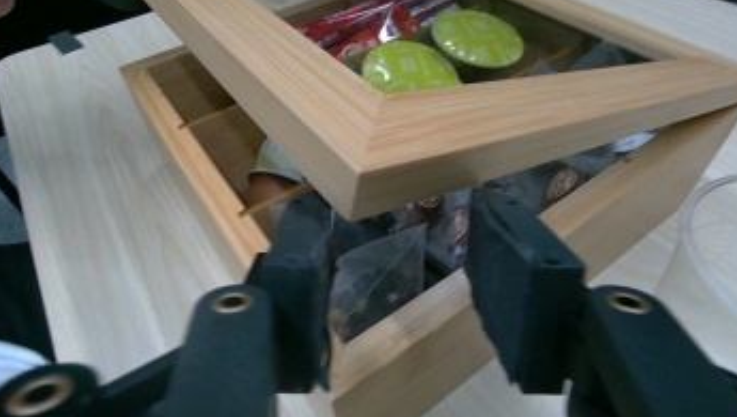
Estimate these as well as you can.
Need the closer of the surface at 178,26 and the surface at 330,170 to the camera.
The surface at 330,170.
Which one is farther, camera-wise: the surface at 176,137 or the surface at 39,214?
The surface at 39,214.
camera to the surface at 391,383 distance pls
(Unit: mm)
148 mm.
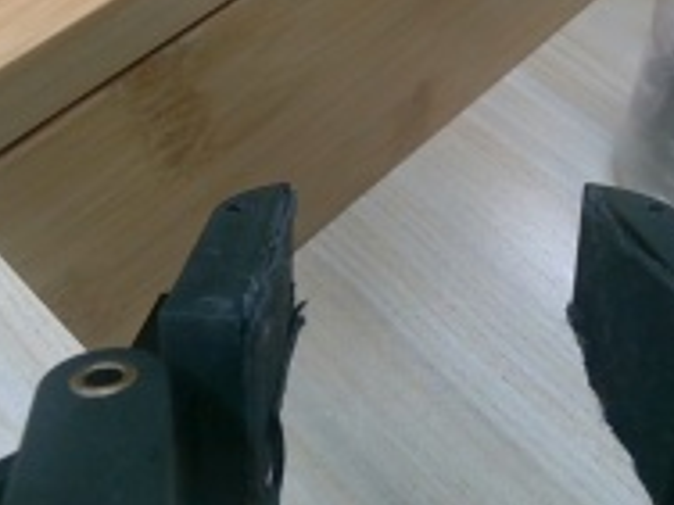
Need the closer of the surface at 141,270 and the surface at 12,112 to the camera.
The surface at 12,112.
Which one is farther, camera-wise: the surface at 363,438 or the surface at 116,377?
The surface at 363,438.
camera to the surface at 514,309 distance pls
(Unit: mm)
166 mm.
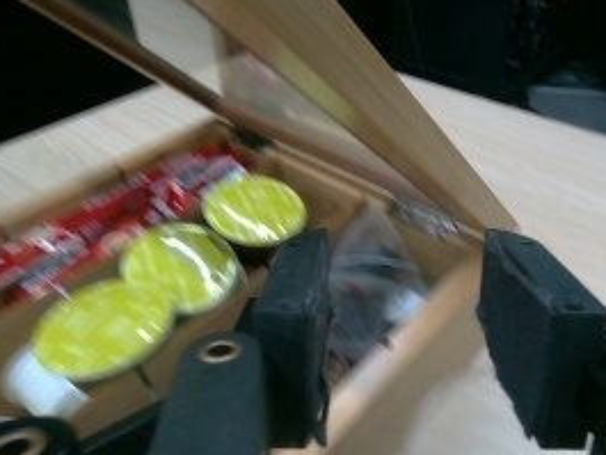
Need the closer of the surface at 241,275 and the surface at 453,67 to the camera.
The surface at 241,275.
Which one is farther, camera-wise: the surface at 282,389 or the surface at 124,282?
The surface at 124,282.
camera to the surface at 437,220 distance pls
(Unit: mm)
243 mm.
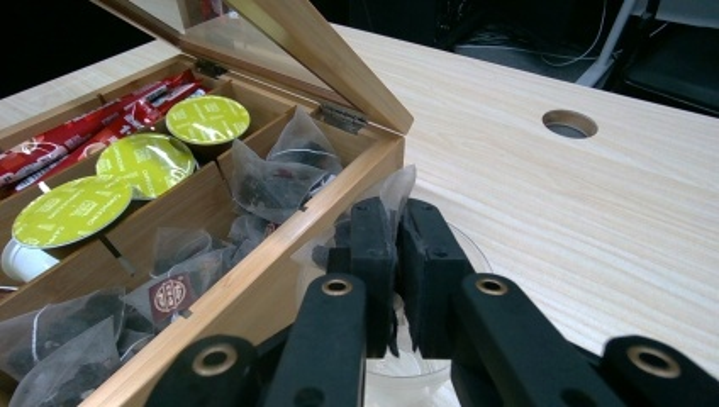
Need the closer of the surface at 453,112 and the surface at 117,146 to the camera.
The surface at 117,146.
Which one is farther, camera-wise: the surface at 66,263 or the surface at 470,172?
The surface at 470,172.
camera to the surface at 538,192 distance pls
(Unit: mm)
295 mm.
